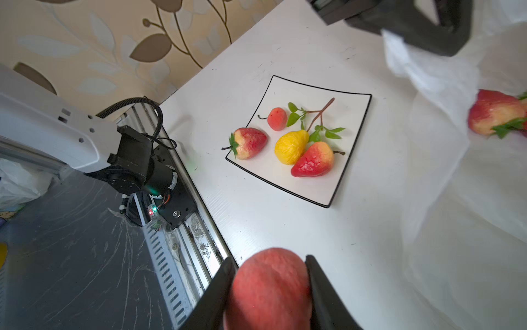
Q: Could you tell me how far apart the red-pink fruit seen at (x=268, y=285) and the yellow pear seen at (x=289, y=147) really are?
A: 24.8 centimetres
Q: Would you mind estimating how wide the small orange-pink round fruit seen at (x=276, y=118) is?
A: 3.9 centimetres
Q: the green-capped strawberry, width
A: 7.0 centimetres
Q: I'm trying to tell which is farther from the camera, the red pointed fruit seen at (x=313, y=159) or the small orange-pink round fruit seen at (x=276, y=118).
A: the small orange-pink round fruit
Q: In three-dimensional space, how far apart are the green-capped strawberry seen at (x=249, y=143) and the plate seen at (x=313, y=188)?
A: 13.5 centimetres
